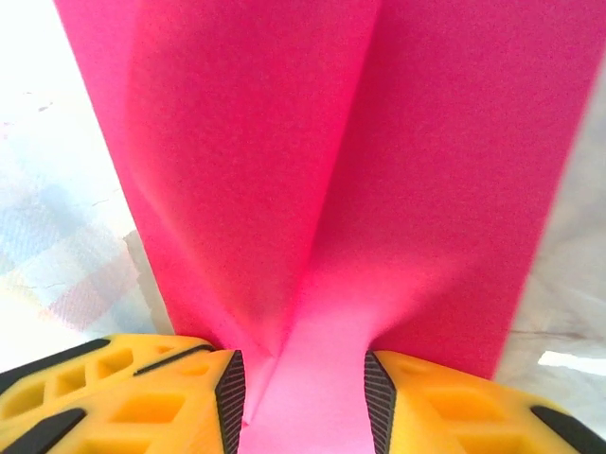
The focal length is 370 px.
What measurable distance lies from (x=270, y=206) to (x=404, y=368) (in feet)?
0.14

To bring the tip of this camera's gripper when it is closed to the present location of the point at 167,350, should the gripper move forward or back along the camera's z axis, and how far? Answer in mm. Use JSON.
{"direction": "forward", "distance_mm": 23}

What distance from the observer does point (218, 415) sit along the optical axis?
7.0 cm

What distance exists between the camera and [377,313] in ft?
0.27

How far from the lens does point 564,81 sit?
4.7 cm

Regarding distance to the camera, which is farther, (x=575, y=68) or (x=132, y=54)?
(x=132, y=54)

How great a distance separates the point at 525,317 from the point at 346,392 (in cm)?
5.3

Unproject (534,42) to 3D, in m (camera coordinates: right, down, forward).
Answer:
(0.030, -0.023, 0.046)

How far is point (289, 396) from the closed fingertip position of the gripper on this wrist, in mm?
29

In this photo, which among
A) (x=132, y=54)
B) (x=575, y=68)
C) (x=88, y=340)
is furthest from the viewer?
(x=88, y=340)

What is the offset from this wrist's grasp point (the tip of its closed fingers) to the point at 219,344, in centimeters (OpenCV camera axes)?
(-2.6, 0.2, 2.4)

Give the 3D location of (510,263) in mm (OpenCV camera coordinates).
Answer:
(36, 6, 63)

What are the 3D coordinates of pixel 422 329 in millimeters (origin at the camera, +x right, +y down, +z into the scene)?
(27, 22, 79)

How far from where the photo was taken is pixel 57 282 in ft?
0.49

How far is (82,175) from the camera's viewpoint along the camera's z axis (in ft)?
0.34

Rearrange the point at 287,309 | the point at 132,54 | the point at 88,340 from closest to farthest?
the point at 132,54 → the point at 287,309 → the point at 88,340

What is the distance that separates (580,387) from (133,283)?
4.77 inches

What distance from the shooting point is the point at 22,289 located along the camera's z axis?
6.73 inches

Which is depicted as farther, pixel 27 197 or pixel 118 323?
pixel 118 323

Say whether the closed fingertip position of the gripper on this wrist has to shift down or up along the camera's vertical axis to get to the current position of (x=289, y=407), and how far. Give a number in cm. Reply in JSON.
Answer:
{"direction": "down", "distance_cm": 2.3}

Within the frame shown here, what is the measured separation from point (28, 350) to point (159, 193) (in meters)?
0.20

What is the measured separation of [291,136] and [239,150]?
1.2cm

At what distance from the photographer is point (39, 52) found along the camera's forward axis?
0.275ft

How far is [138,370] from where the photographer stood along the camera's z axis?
10.6 cm

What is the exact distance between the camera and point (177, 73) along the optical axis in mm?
70

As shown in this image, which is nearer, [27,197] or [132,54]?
[132,54]

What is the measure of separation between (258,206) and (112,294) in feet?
0.28
